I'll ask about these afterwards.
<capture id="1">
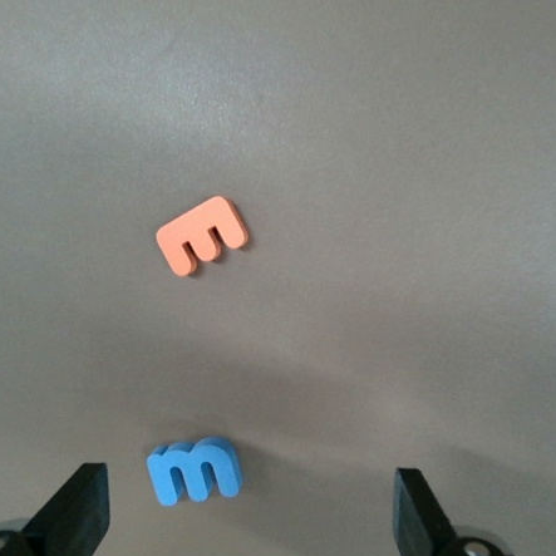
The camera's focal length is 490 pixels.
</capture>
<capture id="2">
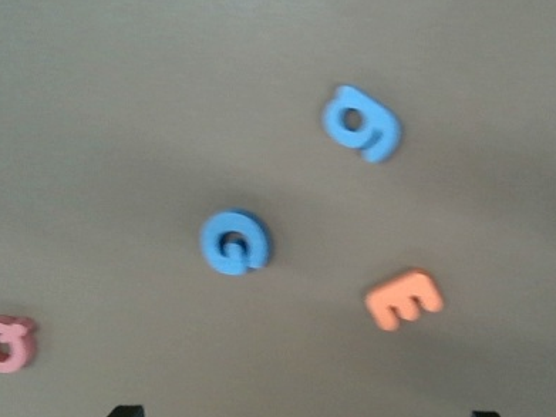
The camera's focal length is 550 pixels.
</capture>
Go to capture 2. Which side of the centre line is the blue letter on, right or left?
right
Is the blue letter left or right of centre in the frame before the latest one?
left
